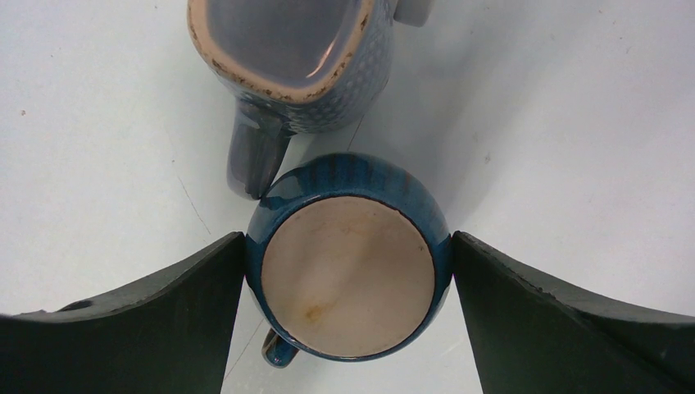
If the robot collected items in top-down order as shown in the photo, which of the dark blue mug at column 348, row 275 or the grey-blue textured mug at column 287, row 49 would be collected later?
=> The dark blue mug
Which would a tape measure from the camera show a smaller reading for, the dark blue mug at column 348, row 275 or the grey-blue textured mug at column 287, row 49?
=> The grey-blue textured mug
